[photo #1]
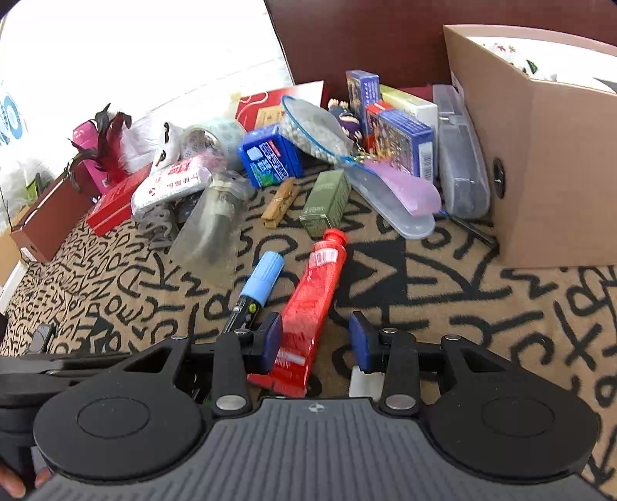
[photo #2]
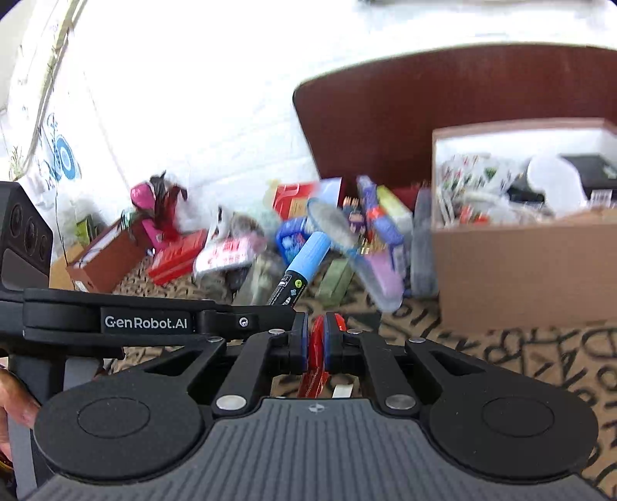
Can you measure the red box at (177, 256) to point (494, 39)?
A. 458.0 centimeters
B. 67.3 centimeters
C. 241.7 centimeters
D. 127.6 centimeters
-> B
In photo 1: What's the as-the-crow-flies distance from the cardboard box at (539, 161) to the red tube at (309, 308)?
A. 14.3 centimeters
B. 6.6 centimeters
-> A
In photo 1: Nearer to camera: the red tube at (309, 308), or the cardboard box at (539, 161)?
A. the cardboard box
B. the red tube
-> A
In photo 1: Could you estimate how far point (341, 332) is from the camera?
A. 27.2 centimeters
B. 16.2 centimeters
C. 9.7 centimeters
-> B
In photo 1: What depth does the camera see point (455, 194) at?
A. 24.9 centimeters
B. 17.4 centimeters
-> B
